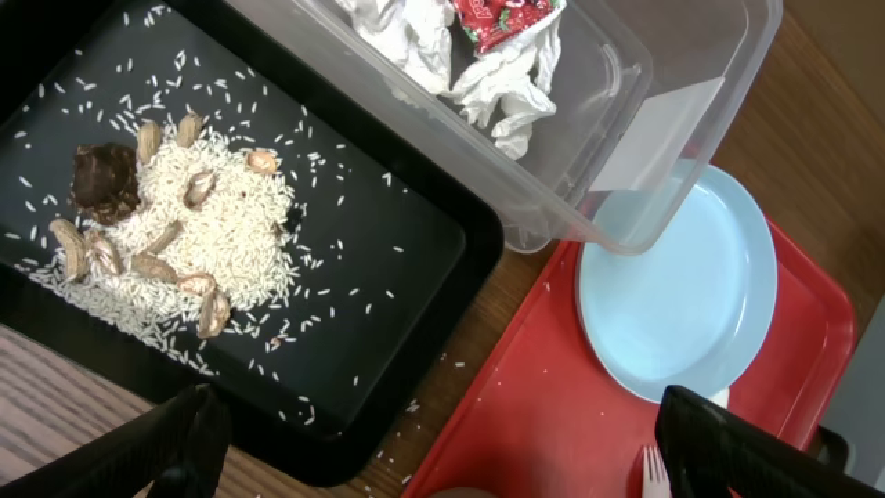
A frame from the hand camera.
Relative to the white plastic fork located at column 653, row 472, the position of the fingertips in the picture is higher.
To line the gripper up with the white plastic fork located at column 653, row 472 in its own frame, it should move 6.5 inches to the right and 9.3 inches down.
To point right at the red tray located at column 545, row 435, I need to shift 2.9 inches to the right and 7.6 inches down.
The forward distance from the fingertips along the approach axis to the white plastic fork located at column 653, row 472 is 6.5 inches.
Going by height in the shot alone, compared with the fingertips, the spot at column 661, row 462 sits lower.
